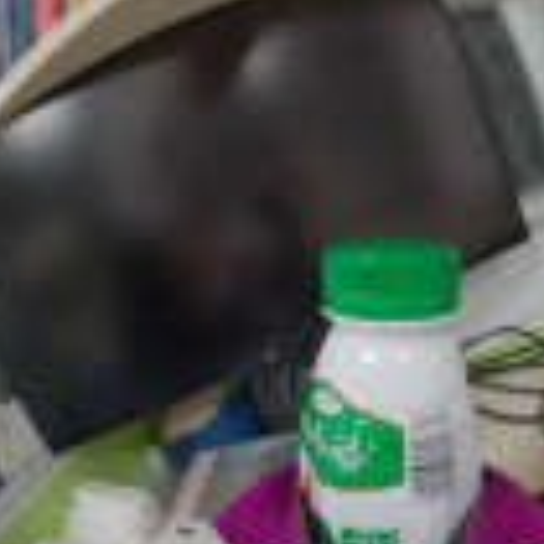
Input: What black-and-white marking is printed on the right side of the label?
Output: A barcode
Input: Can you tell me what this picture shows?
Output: A white plastic bottle with a green cap stands in front of a large dark screen on a cluttered desk, with black cables off to the right.
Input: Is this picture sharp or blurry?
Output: It's blurry and low in resolution, so fine details are hard to make out.
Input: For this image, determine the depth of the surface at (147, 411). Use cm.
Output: around 43.1 cm
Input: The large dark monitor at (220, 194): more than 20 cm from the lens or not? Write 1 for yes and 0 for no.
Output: 1
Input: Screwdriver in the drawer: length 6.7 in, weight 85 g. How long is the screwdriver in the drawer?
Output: 6.7 in
